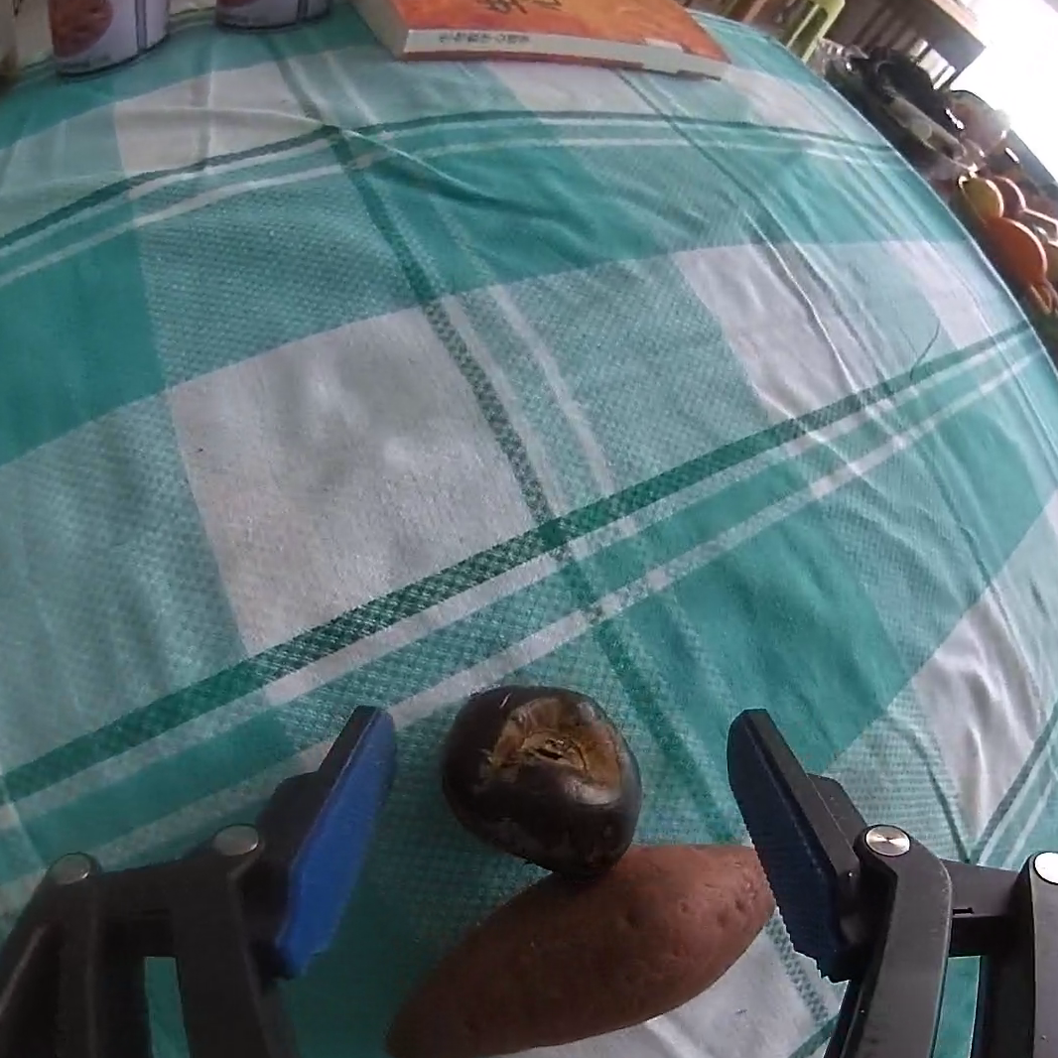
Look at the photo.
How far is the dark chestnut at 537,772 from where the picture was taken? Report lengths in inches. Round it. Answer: It's about 4 inches away.
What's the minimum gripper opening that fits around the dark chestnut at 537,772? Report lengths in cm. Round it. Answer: About 4 centimetres, judging by the image.
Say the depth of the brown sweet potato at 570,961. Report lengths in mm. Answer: The brown sweet potato at 570,961 sits about 95 millimetres away.
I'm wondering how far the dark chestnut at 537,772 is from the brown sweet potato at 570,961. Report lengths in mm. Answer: Just about 37 millimetres.
